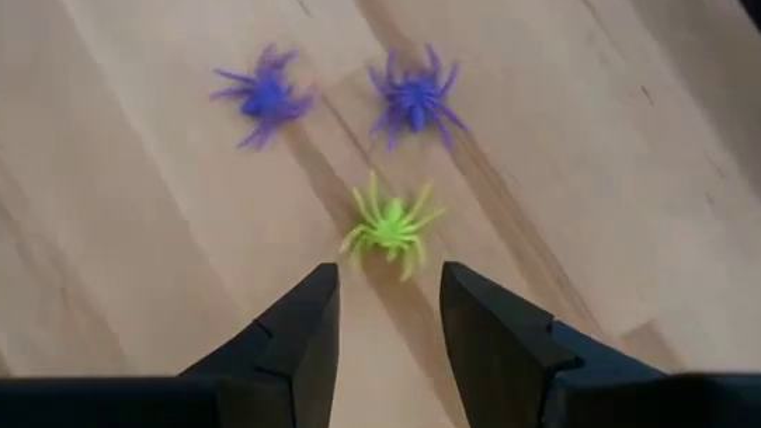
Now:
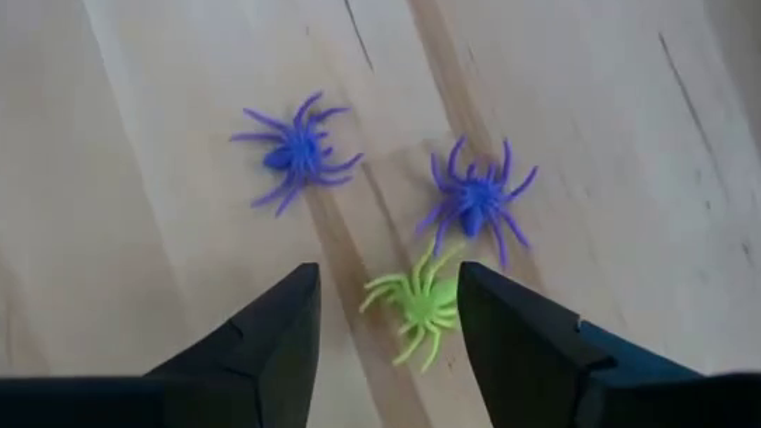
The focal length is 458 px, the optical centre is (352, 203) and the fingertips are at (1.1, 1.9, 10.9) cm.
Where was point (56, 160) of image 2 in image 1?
[76, 148]
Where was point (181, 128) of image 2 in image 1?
[169, 98]
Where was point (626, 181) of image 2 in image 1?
[534, 54]
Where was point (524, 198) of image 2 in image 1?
[454, 89]
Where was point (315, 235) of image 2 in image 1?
[293, 159]
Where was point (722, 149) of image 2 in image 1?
[604, 10]
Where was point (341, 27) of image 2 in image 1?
out of view
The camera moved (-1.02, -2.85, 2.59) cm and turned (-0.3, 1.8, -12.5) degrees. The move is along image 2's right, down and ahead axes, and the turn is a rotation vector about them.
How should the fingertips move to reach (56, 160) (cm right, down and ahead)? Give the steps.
In image 1: (76, 148)
Lens distortion: small
Corrected for the turn = (76, 148) rotated by (0.3, -1.8, 12.5) degrees = (75, 83)
Parallax in y = 83 - 160 = -77 px
Pixels from centre = 83 - 203 = -120 px
Depth = (focal length * move down - pixels from centre * move ahead) / parallax = (458 * (-2.85) - (-120) * 2.59) / (-77) = (-1305.3 - (-310.8)) / (-77) = -994.5 / (-77) = 12.9 cm
Right of the camera = (x - centre x) * depth / focal length = (56 - 352) * 12.9 / 458 = -8.3 cm
Down from the camera = (y - centre y) * depth / focal length = (160 - 203) * 12.9 / 458 = -1.2 cm
Offset = (right, down, depth) - fingertips = (-8.3, -1.2, 12.9) - (1.1, 1.9, 10.9) = (-9.4, -3.1, 2.0) cm
Is that point where the fingertips would close? no
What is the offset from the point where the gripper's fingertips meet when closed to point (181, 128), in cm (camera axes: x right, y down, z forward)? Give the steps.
In image 1: (169, 98)
Lens distortion: small
Corrected for the turn = (169, 98) rotated by (0.3, -1.8, 12.5) degrees = (180, 55)
Parallax in y = 55 - 128 = -73 px
Pixels from centre = 55 - 203 = -148 px
Depth = (focal length * move down - pixels from centre * move ahead) / parallax = (458 * (-2.85) - (-148) * 2.59) / (-73) = (-1305.3 - (-383.32)) / (-73) = -921.98 / (-73) = 12.6 cm
Right of the camera = (x - centre x) * depth / focal length = (181 - 352) * 12.6 / 458 = -4.7 cm
Down from the camera = (y - centre y) * depth / focal length = (128 - 203) * 12.6 / 458 = -2.1 cm
Offset = (right, down, depth) - fingertips = (-4.7, -2.1, 12.6) - (1.1, 1.9, 10.9) = (-5.8, -4.0, 1.7) cm
Is that point where the fingertips would close? no
